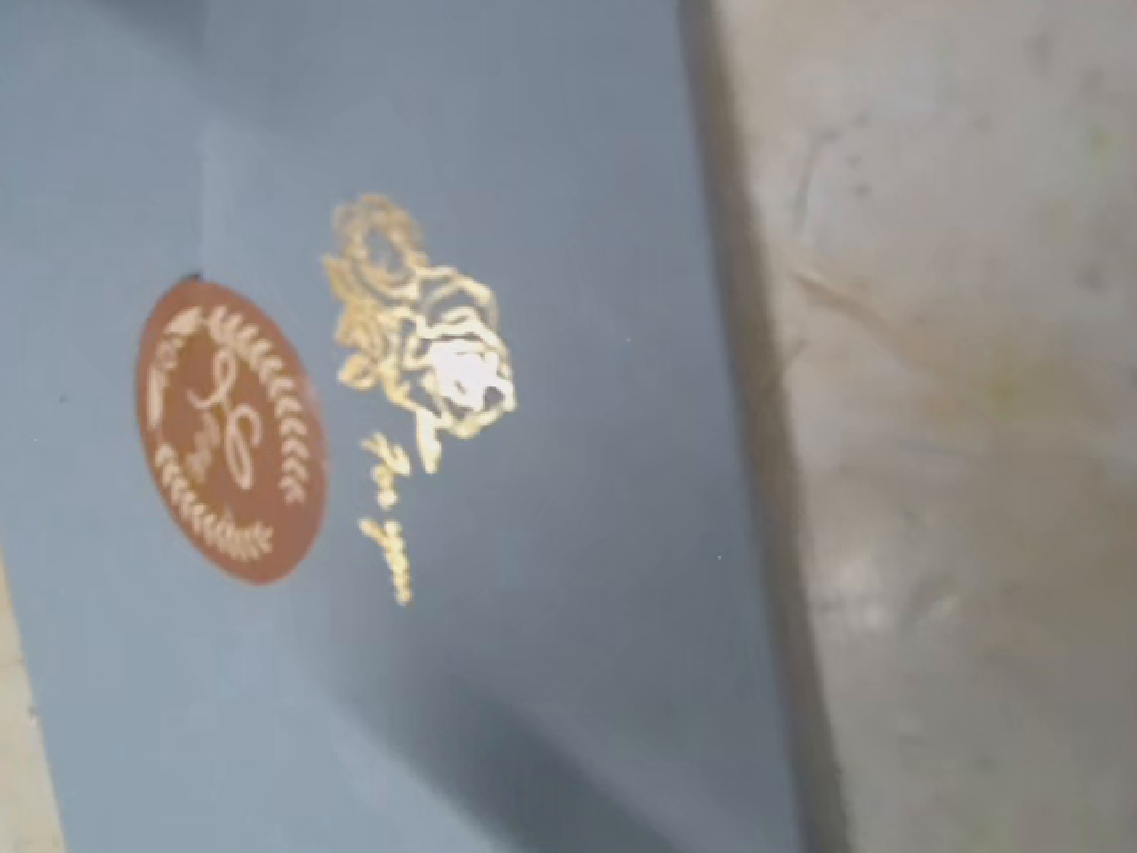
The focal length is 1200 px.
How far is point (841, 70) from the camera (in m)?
0.081
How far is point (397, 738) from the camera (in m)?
0.118
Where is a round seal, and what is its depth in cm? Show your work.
Pixel: (222, 391)
Edges: (200, 280), (260, 581)
Apparent size = √((260 − 200)² + (581 − 280)²) = 307 px
Physical size ≈ 3.0 cm
Depth = focal length × physical size ÷ apparent size = 1200 × 3.0 ÷ 307 = 11.7 cm
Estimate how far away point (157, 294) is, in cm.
12.6
